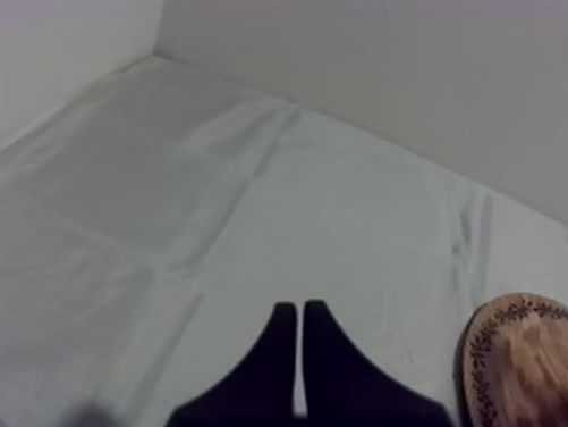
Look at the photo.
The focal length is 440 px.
The camera depth at the wall at (421, 81) is 21.9in.
As far as I can tell, the point at (352, 50) is 22.2in from the camera.
Of the point at (437, 98) and the point at (51, 131), the more remote from the camera is the point at (437, 98).
